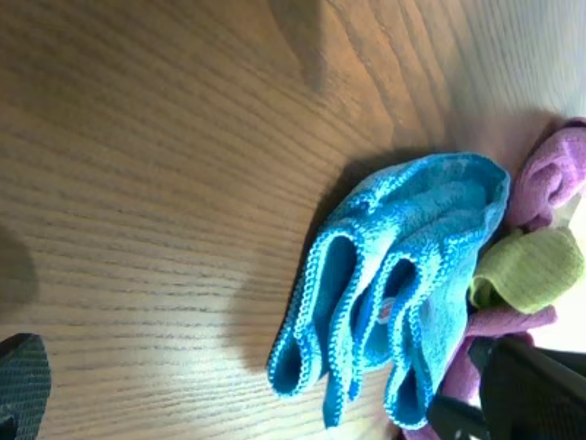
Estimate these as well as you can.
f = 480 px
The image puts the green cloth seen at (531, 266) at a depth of 17 in.
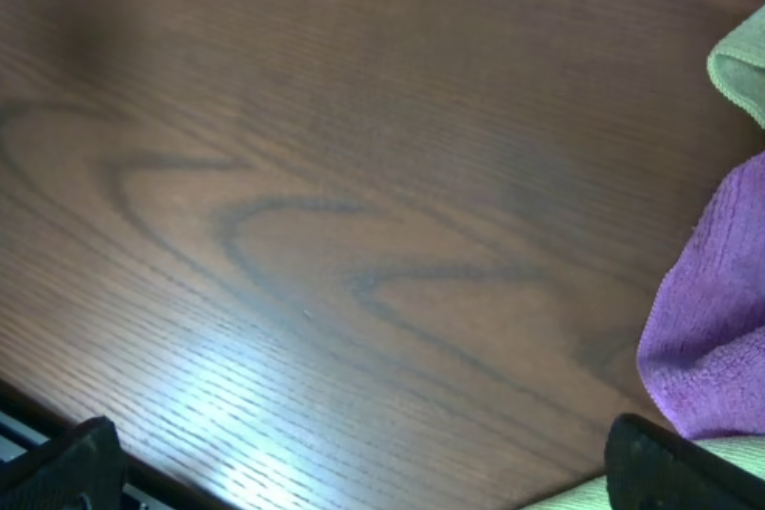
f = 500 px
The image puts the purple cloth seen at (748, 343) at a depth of 9 in.
